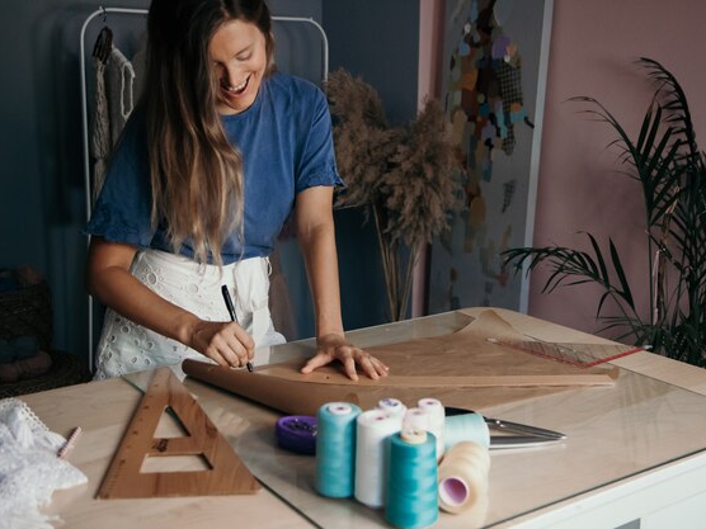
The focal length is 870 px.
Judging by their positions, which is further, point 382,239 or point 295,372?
point 382,239

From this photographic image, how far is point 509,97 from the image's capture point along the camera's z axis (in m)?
3.23

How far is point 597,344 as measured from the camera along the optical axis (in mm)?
1866

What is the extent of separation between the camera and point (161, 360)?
6.04ft

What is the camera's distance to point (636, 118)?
2.80 metres

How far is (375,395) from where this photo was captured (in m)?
1.47

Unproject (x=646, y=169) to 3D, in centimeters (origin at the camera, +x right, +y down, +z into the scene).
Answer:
(86, -28, 254)

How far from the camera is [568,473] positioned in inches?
47.6

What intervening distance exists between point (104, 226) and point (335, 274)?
1.73 feet

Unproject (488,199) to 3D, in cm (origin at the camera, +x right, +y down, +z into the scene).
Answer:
(53, -25, 340)

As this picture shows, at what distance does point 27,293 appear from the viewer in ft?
11.4

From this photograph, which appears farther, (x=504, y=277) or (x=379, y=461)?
(x=504, y=277)

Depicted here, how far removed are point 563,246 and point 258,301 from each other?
4.96 feet

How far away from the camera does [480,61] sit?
3.39 meters

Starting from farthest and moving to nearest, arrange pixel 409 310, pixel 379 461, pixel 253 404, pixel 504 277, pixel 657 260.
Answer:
pixel 409 310 > pixel 504 277 > pixel 657 260 > pixel 253 404 > pixel 379 461

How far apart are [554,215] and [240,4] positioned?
1742 mm

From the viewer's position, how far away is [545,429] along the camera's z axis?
1.36 meters

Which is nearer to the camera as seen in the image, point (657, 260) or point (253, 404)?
point (253, 404)

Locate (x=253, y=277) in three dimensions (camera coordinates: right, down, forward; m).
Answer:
(-0.22, 0.03, 1.94)

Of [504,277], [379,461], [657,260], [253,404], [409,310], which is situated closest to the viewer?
[379,461]

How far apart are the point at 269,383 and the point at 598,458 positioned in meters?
0.55

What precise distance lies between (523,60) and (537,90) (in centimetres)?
14

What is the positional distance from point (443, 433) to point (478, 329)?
0.74m
